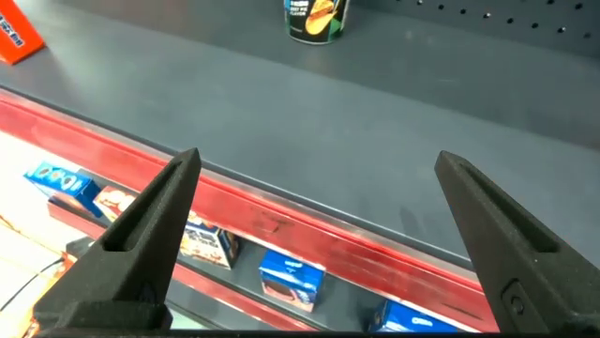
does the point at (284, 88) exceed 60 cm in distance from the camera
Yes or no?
no
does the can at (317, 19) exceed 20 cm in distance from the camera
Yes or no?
yes
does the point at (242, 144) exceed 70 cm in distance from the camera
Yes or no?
no
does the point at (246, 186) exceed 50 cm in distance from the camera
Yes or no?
no
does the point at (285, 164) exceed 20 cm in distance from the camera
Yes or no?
yes
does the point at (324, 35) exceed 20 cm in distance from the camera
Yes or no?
yes
